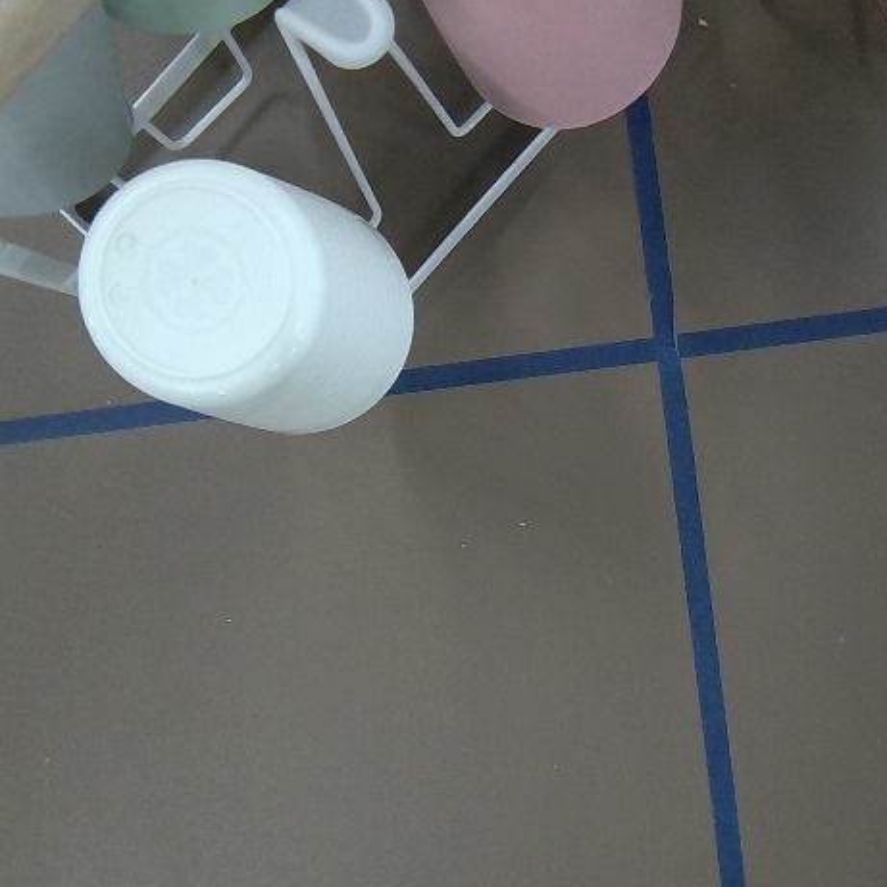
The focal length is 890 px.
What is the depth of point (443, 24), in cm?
24.9
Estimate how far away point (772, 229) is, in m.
0.354
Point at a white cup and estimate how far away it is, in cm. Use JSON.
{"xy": [243, 299], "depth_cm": 19.9}
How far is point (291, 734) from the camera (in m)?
0.363
